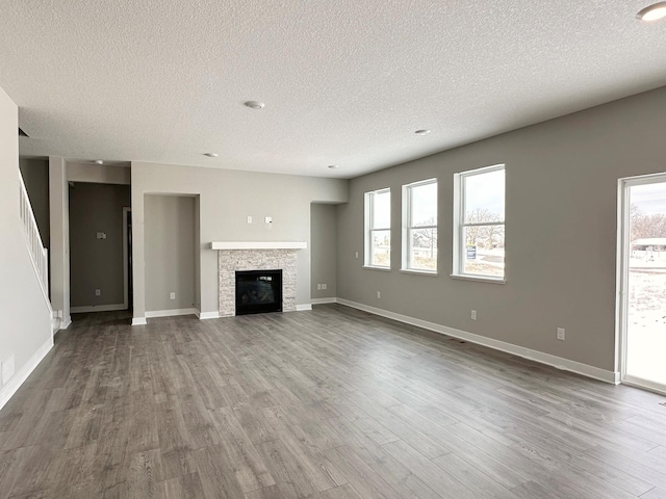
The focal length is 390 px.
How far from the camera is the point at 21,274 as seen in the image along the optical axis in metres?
3.75

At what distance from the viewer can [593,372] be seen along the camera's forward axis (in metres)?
3.78

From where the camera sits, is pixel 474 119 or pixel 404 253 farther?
pixel 404 253

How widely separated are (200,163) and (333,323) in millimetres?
3450

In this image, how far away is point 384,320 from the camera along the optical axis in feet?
21.5

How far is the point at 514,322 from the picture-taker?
4570mm

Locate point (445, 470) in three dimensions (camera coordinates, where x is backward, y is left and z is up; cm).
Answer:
(-224, -65, -127)

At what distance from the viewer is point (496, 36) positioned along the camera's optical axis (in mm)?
2496

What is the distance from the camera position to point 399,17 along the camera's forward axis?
89.5 inches

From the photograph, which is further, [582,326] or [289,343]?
[289,343]

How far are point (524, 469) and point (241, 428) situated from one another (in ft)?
5.98

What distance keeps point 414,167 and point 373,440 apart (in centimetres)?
457

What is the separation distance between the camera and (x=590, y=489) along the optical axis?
207 centimetres

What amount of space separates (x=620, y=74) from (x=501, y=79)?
0.89 meters

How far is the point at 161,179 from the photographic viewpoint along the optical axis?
255 inches

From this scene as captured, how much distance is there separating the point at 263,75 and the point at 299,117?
107 cm

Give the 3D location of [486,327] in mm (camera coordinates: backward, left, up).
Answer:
(-4934, -1945, -995)

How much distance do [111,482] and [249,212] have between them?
5.42 metres

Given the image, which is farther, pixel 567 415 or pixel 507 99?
pixel 507 99

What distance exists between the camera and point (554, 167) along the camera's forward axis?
4.13 m

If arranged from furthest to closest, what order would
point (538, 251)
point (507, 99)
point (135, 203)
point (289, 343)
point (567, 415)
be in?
1. point (135, 203)
2. point (289, 343)
3. point (538, 251)
4. point (507, 99)
5. point (567, 415)

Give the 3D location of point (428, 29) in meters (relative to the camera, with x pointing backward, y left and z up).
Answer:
(-2.42, -0.59, 1.37)

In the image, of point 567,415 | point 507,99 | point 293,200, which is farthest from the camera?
point 293,200
